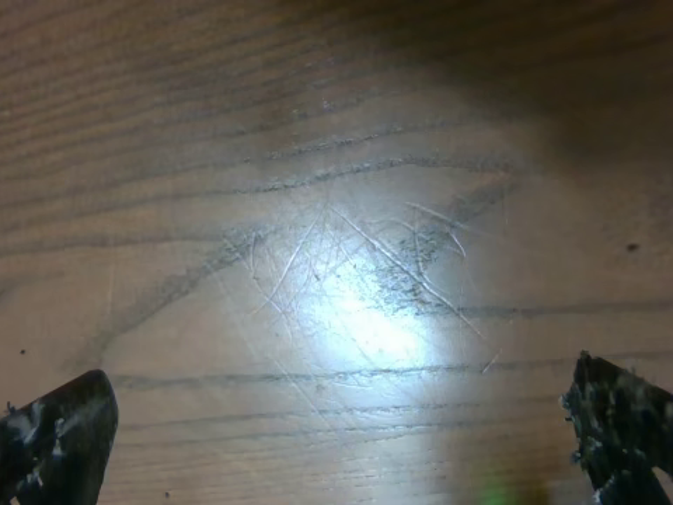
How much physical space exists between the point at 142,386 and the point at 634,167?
0.197 metres

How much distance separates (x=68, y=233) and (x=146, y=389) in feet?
0.239

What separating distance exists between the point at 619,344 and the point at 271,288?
0.122 meters

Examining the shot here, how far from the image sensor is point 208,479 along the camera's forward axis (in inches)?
8.29

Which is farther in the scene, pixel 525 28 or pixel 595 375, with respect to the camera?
pixel 525 28

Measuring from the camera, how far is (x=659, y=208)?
136mm

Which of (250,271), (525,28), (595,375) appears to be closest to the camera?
(595,375)

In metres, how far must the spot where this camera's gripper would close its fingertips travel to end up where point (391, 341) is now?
0.076

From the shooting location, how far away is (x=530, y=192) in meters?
0.139

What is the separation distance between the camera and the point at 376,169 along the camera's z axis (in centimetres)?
14.2

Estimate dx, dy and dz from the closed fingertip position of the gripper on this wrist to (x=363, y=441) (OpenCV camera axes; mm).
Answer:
(13, 44, 94)

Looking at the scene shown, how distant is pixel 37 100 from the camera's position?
0.146 m

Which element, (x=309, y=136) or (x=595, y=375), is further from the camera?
(x=309, y=136)

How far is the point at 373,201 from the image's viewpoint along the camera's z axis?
146mm

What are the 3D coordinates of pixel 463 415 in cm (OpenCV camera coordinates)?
(4.9, 6.3, 17.7)

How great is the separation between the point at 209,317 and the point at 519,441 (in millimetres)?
130

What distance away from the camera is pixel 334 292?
162mm

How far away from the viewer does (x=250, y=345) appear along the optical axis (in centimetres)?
17.6

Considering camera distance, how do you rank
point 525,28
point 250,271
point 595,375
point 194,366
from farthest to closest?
point 194,366 > point 250,271 > point 525,28 > point 595,375

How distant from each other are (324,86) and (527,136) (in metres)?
0.061

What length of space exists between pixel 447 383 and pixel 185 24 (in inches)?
5.91

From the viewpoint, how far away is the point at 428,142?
13.7 centimetres

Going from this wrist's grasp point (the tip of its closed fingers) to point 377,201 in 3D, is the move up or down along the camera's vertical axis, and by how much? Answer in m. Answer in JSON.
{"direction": "up", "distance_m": 0.051}

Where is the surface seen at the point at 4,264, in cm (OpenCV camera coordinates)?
(-13.0, 0.5, 17.4)

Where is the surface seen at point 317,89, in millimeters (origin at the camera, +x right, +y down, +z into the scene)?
(-6, -48, 134)

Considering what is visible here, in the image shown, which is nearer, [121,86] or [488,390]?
[121,86]

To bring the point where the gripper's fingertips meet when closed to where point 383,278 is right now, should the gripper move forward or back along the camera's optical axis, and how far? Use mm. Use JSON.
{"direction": "forward", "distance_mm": 63}
